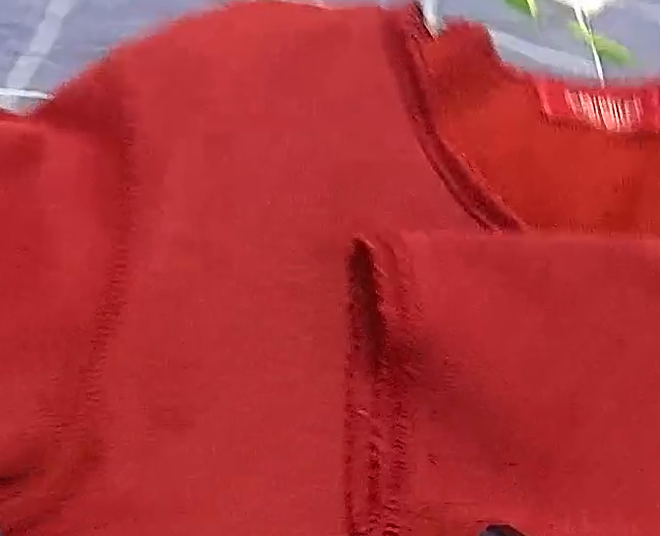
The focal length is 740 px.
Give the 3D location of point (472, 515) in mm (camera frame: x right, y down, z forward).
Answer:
(35, 59, 167)

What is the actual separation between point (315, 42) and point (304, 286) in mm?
83

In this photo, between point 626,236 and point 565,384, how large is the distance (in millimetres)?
55

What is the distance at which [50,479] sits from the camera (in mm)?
149

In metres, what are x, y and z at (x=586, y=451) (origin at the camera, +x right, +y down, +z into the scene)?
(0.069, 0.047, 0.182)

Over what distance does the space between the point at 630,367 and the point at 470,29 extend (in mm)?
124

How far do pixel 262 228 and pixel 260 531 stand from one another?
0.261 ft

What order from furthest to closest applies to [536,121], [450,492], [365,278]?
[536,121] > [365,278] > [450,492]

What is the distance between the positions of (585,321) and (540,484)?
5.0cm

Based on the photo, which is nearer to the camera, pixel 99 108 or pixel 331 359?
pixel 331 359

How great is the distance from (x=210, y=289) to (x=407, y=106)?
0.086 m

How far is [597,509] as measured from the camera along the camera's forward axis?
17.4 centimetres

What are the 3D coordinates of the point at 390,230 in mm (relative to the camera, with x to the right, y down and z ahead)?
(17, -10, 201)

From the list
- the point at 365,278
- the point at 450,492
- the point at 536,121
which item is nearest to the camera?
the point at 450,492

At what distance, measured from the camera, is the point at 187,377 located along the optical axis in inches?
6.80

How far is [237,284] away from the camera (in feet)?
0.614

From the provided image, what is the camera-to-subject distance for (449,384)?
0.184 meters

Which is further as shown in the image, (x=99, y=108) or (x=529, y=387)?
(x=99, y=108)

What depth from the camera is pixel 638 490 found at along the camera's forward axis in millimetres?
179

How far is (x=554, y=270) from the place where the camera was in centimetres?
20.5

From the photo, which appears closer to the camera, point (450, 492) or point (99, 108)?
point (450, 492)

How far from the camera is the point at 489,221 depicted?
0.694 feet

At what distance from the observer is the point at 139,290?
18.3cm
